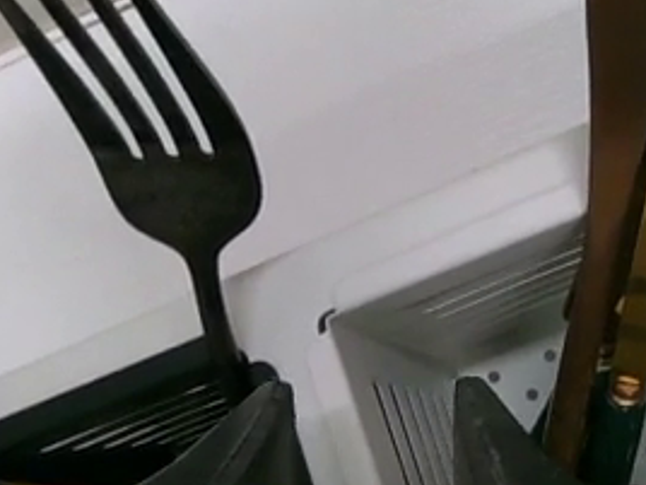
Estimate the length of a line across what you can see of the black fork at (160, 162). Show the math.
Real span ~ 2.5 cm
Endpoints: (110, 192), (237, 117)
Apparent span = sqrt((237 - 110)**2 + (192 - 117)**2) = 147 px
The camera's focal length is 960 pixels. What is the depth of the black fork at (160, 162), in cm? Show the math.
Depth = focal length * real span / apparent span = 960 * 2.5 / 147 = 16.3 cm
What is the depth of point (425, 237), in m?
0.178
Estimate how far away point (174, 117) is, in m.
0.150
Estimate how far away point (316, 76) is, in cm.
33.5
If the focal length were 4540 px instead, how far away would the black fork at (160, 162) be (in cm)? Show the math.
Depth = focal length * real span / apparent span = 4540 * 2.5 / 147 = 77.2 cm
